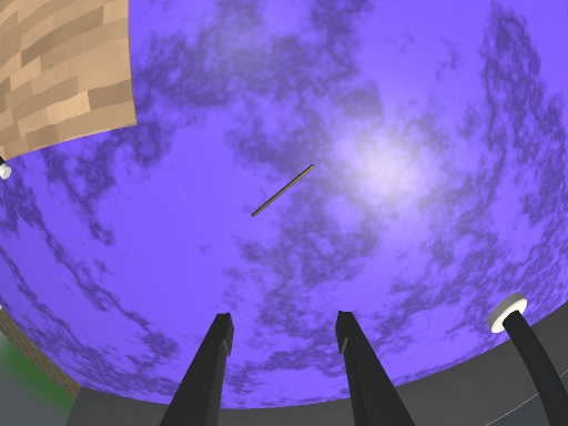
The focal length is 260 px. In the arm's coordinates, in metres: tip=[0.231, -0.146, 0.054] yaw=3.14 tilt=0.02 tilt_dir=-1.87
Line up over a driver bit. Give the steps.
Driver bit: at (283, 190)
Spot straight below the gripper: (282, 219)
Gap right in the image ≈ 0.002 m
Gap up in the image ≈ 0.030 m
Image right, in the arm's axes = (cos(yaw), sin(yaw)) = (cos(3.14), sin(3.14)) = (-1.000, 0.002)
Image up, in the arm's axes = (-sin(yaw), cos(yaw)) = (-0.002, -1.000)
Move = gap right × image right + gap up × image up = 0.002 × (-1.000, 0.002) + 0.030 × (-0.002, -1.000) = (-0.002, -0.030) m
Goal = tip + move = (0.231, -0.146) + (-0.002, -0.030) = (0.229, -0.176) m
Distance to move = √((-0.002)² + (-0.030)²) = 0.030 m
Lined up before the move (within 0.02 m)? 0.030 ≥ 0.02, so no
